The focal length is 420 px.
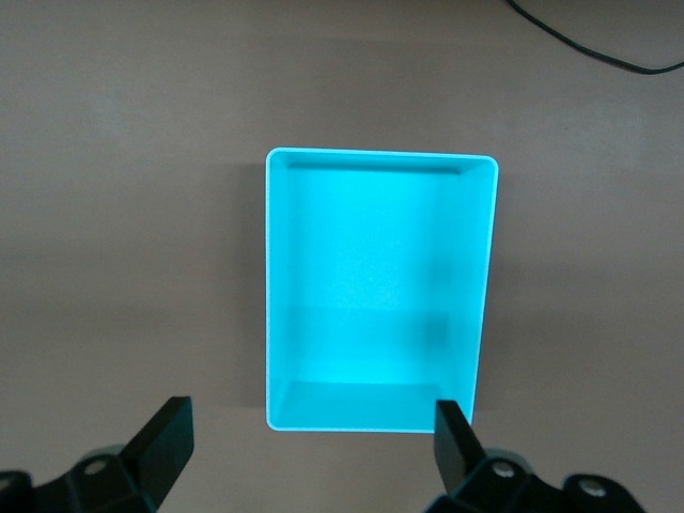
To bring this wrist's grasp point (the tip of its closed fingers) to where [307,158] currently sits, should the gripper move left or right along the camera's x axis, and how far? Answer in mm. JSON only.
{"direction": "left", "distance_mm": 28}

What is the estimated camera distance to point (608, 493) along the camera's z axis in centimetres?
9.3

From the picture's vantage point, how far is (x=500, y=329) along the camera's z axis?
1.704 feet

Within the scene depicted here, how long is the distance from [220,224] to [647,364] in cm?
56.9

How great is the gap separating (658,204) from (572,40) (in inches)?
8.69

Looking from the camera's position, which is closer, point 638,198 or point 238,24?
point 238,24

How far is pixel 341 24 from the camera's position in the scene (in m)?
0.449

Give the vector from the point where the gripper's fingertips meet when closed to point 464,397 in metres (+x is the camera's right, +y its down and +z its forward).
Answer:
(0.142, 0.092, 0.286)

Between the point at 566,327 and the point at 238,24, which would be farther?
the point at 566,327

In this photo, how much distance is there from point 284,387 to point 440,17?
0.456 metres

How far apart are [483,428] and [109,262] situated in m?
0.518

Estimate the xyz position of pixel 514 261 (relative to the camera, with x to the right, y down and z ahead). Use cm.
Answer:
(20.7, 0.4, 50.3)

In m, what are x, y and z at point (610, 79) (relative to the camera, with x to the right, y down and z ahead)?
(0.302, -0.203, 0.465)

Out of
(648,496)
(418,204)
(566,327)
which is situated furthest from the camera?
(648,496)

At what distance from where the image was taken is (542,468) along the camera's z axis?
556 millimetres

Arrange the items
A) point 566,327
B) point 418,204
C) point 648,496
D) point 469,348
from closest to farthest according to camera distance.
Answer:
1. point 469,348
2. point 418,204
3. point 566,327
4. point 648,496

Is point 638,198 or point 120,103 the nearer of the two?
point 120,103

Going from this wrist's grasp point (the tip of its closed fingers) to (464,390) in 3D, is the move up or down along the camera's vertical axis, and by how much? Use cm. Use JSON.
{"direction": "down", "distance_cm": 8.6}

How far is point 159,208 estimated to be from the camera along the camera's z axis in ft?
1.583

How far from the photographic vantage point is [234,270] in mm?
498

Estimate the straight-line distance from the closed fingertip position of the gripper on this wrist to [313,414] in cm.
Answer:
32.0

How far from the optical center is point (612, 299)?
51.4 cm

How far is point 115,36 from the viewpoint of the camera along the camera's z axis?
1.467 ft

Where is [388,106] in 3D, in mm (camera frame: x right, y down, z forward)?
(50, -172, 467)

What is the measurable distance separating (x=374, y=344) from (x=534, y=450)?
0.267 metres

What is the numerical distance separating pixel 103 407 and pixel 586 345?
2.053ft

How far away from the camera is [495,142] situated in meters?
0.476
